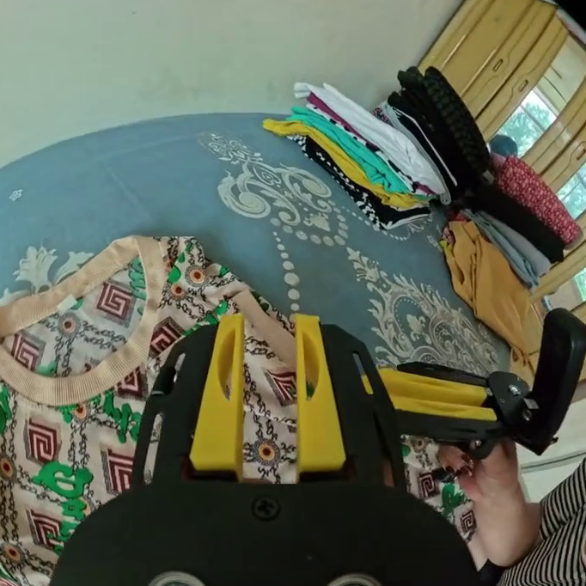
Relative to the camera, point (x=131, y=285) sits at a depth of 24.9cm.
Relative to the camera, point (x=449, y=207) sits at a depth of 89.4cm.
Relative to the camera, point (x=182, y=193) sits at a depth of 36.2cm.
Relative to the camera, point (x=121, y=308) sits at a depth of 23.0cm.
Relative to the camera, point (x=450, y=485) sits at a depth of 27.2cm.
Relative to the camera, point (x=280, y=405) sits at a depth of 24.4cm.
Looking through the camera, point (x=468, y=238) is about 72.5cm away.
